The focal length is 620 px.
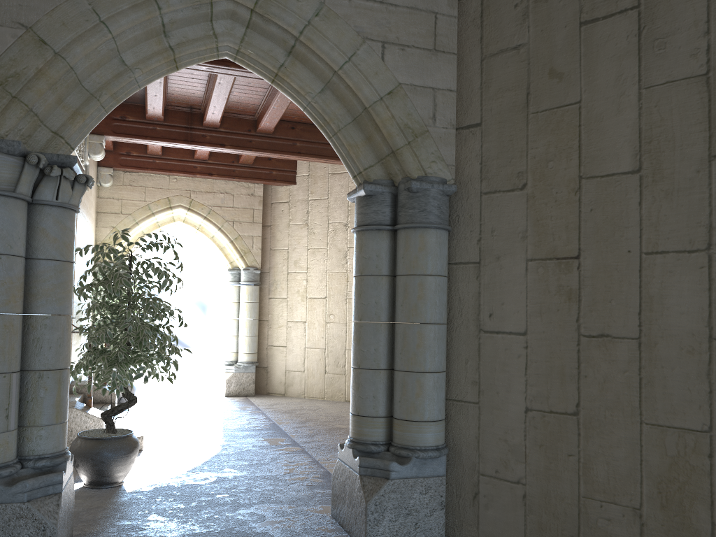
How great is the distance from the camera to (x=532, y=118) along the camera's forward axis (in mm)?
2855

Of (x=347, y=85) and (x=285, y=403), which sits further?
(x=285, y=403)

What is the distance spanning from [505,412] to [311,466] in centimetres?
202

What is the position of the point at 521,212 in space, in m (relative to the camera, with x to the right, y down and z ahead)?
(0.76, -0.39, 2.87)

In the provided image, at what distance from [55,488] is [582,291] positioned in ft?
7.67

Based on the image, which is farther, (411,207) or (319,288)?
(319,288)

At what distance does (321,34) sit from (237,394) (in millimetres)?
6246

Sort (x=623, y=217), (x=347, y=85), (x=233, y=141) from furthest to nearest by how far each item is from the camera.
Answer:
(x=233, y=141) → (x=347, y=85) → (x=623, y=217)

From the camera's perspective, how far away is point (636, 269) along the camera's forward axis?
251cm

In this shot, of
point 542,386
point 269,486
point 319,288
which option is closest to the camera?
point 542,386

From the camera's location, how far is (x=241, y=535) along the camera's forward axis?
3.02 metres

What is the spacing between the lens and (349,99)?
2986 millimetres

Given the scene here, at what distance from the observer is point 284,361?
28.2ft

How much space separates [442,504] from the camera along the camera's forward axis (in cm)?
295

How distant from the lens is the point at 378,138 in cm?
301

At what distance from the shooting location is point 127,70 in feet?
8.98

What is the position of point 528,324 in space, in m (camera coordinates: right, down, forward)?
(0.78, 0.12, 2.82)

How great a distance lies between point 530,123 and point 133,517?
2.81 metres

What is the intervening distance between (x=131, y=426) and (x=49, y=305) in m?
2.95

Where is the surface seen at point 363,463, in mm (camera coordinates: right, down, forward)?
(28, 790, 2937)

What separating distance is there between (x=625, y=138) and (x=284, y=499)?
264cm

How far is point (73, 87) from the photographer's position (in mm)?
2639

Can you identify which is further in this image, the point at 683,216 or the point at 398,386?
the point at 398,386
